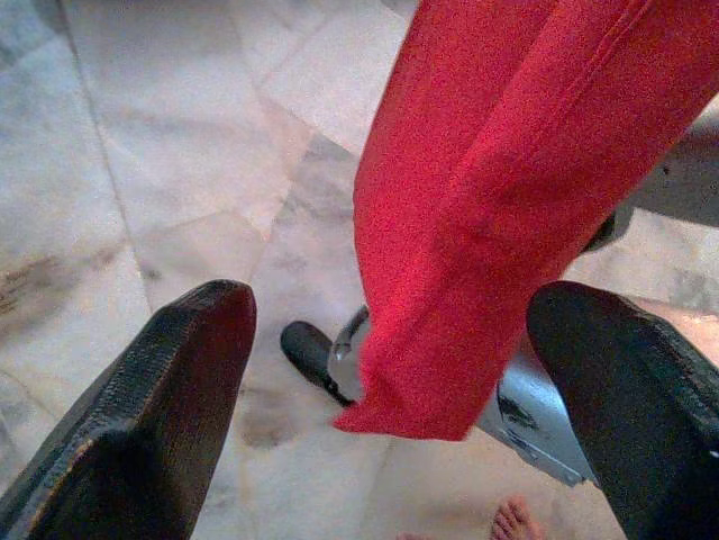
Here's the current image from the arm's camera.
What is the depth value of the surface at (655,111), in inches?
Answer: It's about 3.5 inches away.
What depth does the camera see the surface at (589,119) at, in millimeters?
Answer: Close to 88 millimeters.
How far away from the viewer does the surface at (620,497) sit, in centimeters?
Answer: The depth is 7.2 centimeters.
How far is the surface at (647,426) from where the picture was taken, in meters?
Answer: It's about 0.065 meters away.
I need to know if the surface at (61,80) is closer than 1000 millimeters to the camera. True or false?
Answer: True
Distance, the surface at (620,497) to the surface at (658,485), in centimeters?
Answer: Estimated: 1.1 centimeters.
